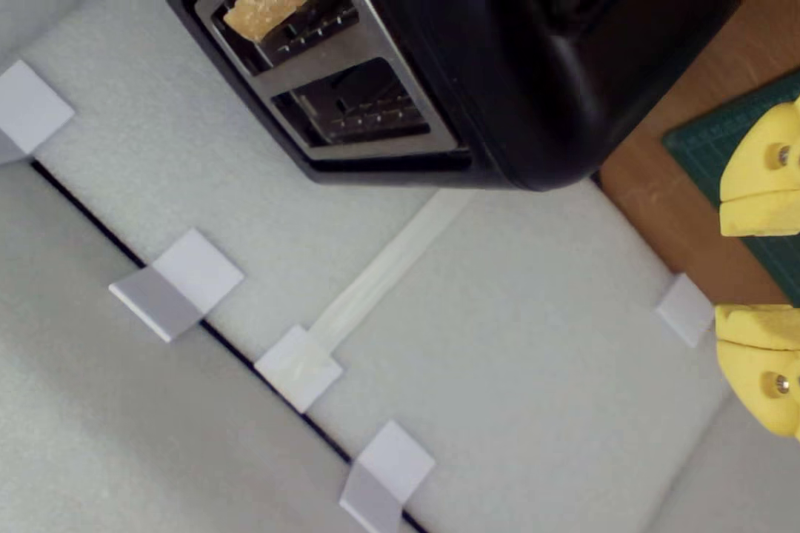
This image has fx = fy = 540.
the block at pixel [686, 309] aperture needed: 7.6 cm.
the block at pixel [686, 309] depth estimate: 73.5 cm.
